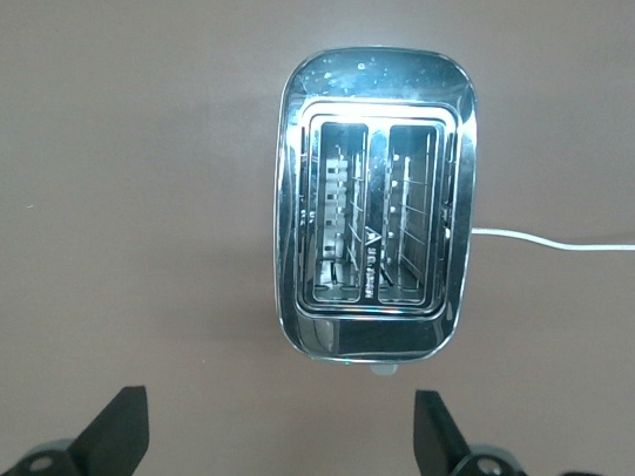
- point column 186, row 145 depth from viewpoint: 524 millimeters
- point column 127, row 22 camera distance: 503 millimeters
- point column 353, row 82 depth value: 336 millimeters
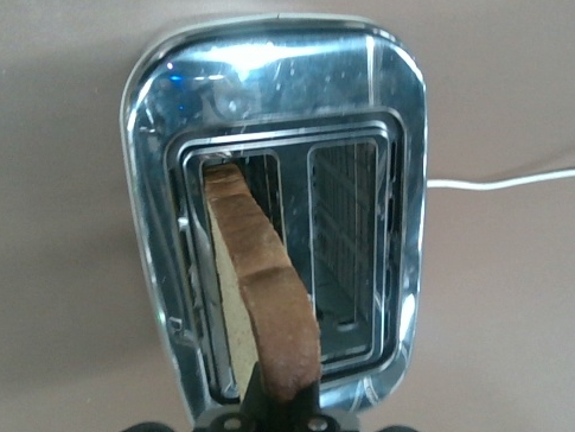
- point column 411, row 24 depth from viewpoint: 403 millimeters
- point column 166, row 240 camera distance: 225 millimeters
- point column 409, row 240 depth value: 264 millimeters
